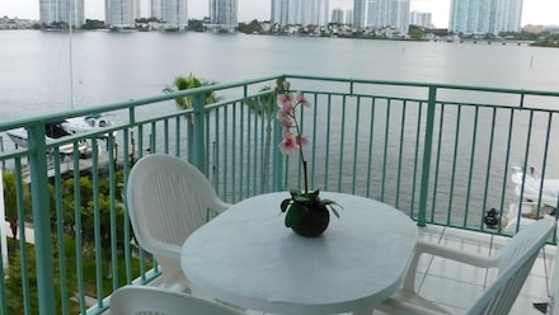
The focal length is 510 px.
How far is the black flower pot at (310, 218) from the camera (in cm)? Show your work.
Opposite edges: (284, 219), (330, 219)
Physical size ≈ 16.3 cm
Apparent size = 330 - 284 = 46 px
Depth = focal length * physical size / apparent size = 510 * 16.3 / 46 = 180.7 cm
